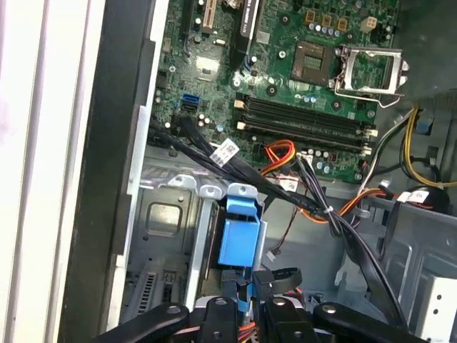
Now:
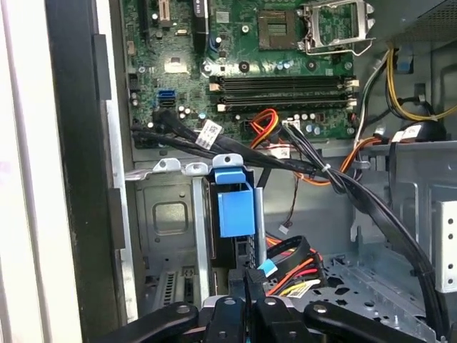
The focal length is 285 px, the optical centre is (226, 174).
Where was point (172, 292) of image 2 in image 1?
[150, 295]
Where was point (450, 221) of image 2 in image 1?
[439, 297]
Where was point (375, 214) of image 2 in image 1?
[366, 268]
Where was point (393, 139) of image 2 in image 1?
[399, 198]
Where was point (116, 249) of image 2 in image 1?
[114, 253]
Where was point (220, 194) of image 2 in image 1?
[228, 221]
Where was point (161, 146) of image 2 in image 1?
[172, 148]
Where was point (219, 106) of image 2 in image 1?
[239, 123]
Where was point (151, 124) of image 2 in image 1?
[168, 125]
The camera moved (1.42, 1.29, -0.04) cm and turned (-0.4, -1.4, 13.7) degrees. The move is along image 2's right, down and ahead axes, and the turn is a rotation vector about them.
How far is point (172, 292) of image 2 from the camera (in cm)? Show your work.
Same point in image 1: (150, 295)
Lens distortion: small
Corrected for the turn = (150, 295) rotated by (0.4, 1.4, -13.7) degrees = (188, 306)
Parallax in x = 188 − 172 = 16 px
Pixels from centre = 188 − 226 = -38 px
Depth = (focal length × move right − pixels from centre × move ahead) ÷ parallax = (285 × 1.42 − (-38) × (-0.04)) ÷ 16 = (404.7 − 1.52) ÷ 16 = 403.18 ÷ 16 = 25.2 cm
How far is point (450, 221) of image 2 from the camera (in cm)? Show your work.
Same point in image 1: (439, 297)
Lens distortion: small
Corrected for the turn = (439, 297) rotated by (0.4, 1.4, -13.7) degrees = (473, 241)
Parallax in x = 473 − 450 = 23 px
Pixels from centre = 473 − 226 = 247 px
Depth = (focal length × move right − pixels from centre × move ahead) ÷ parallax = (285 × 1.42 − 247 × (-0.04)) ÷ 23 = (404.7 − (-9.88)) ÷ 23 = 414.58 ÷ 23 = 18.0 cm
